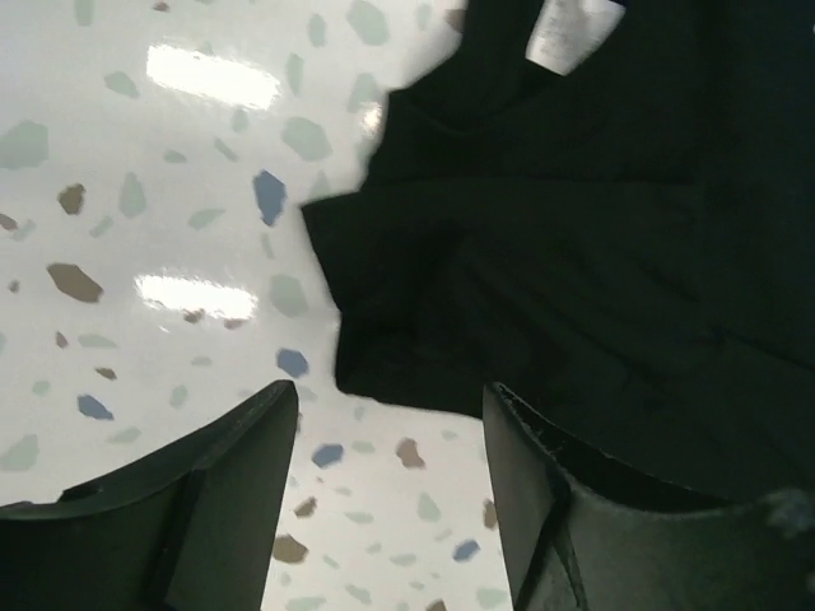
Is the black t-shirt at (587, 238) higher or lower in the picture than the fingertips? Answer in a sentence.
The black t-shirt at (587, 238) is higher in the picture.
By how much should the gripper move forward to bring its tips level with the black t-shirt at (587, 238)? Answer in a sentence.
Moving straight along its axis, the tool tip reaches the level of the black t-shirt at (587, 238) after 3.8 inches.
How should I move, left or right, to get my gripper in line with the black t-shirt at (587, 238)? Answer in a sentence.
Compared with the jaws, the black t-shirt at (587, 238) is off to the right.
